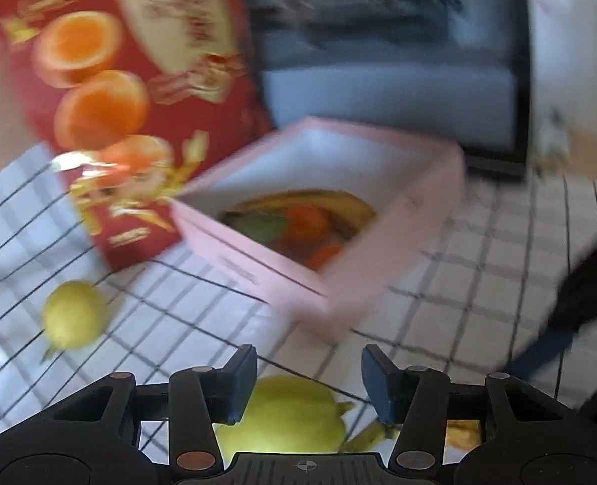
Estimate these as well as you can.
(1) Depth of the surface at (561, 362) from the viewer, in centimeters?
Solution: About 19.2 cm from the camera.
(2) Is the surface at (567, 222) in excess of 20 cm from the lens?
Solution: Yes.
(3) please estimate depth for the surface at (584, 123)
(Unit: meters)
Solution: Its depth is about 0.409 m.
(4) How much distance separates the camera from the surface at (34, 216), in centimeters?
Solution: 33.4 cm, roughly.
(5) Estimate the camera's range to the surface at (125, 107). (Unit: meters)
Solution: The camera is 0.305 m from the surface at (125, 107).
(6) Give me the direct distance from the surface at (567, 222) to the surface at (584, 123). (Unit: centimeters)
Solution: Looks like 25.4 cm.
